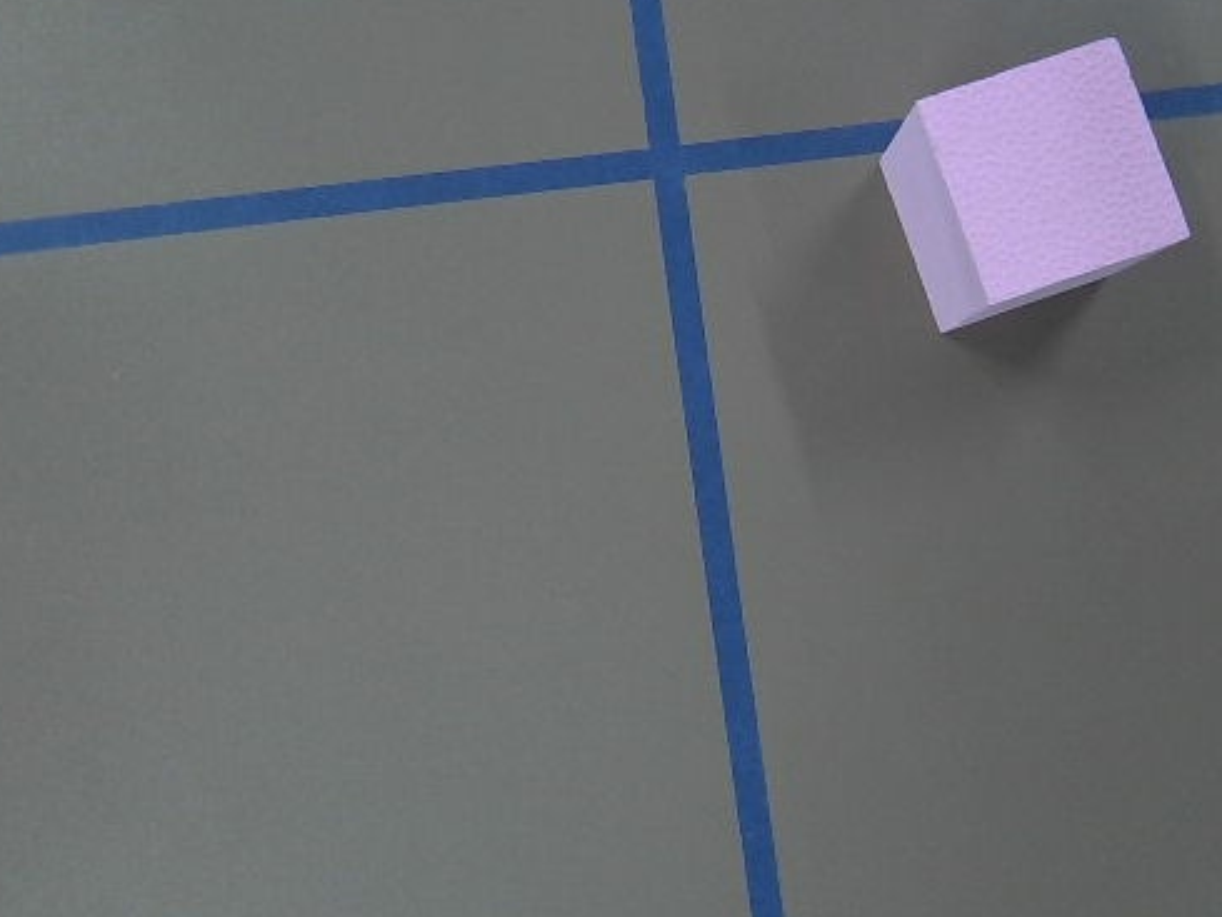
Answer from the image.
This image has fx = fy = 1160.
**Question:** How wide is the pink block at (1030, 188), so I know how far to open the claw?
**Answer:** 0.076 meters

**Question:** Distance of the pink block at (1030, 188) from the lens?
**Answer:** 0.312 meters

